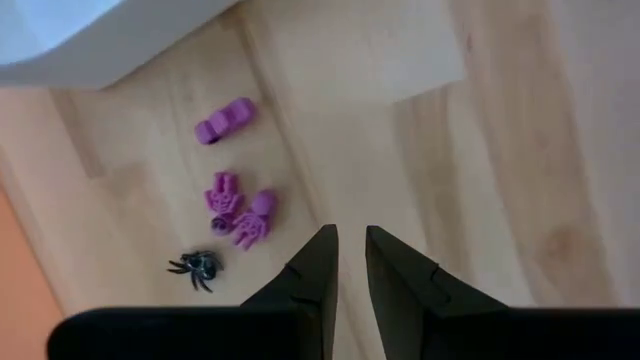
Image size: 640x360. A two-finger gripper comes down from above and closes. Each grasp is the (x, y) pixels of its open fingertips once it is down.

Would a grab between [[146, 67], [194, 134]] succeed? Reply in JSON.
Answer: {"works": false, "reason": "finger_hits_object"}

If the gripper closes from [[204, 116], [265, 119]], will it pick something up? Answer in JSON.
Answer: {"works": false, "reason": "slips"}

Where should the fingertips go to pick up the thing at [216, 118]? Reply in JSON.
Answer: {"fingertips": [[212, 93], [244, 151]]}

